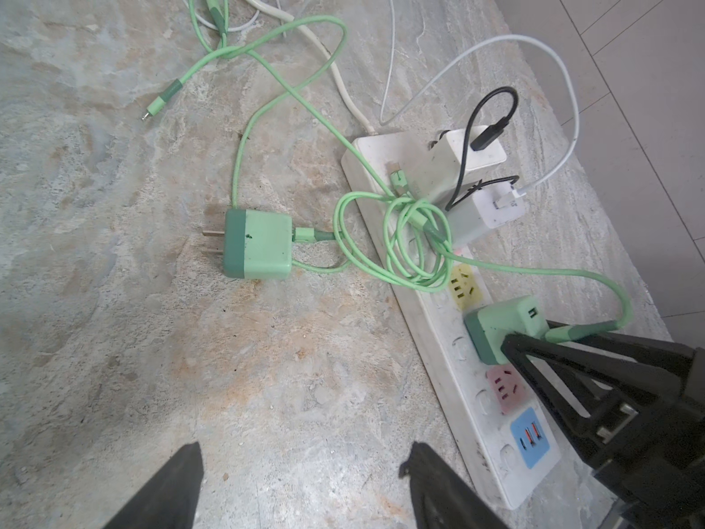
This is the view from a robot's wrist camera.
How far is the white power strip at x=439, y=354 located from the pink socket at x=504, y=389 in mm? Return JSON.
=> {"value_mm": 70}
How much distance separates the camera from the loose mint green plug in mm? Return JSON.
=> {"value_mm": 197}
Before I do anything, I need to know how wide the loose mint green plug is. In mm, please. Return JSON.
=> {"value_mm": 44}
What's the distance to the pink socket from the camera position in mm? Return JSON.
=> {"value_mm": 261}
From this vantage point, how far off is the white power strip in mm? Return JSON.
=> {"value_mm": 248}
